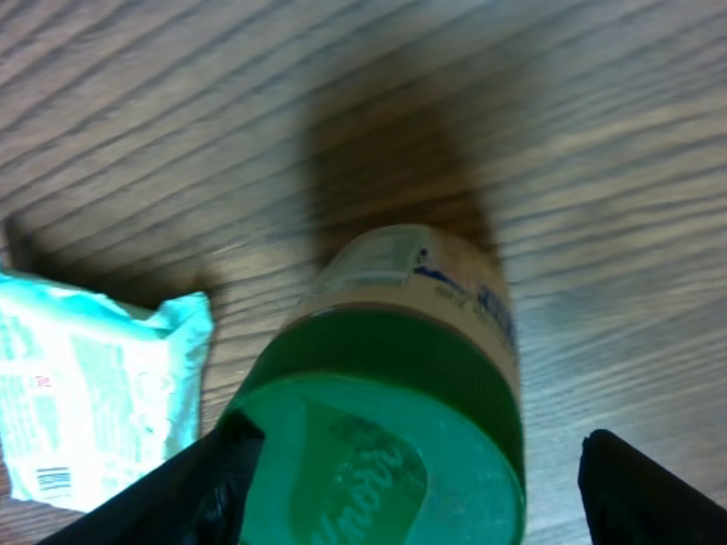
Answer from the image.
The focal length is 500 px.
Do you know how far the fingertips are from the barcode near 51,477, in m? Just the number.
0.178
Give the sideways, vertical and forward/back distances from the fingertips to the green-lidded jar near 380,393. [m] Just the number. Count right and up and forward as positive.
-0.006, +0.018, -0.004
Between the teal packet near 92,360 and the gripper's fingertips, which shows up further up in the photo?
the teal packet near 92,360
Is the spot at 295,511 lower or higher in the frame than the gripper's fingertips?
lower
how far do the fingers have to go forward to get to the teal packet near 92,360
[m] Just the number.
0.057
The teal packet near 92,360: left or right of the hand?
left
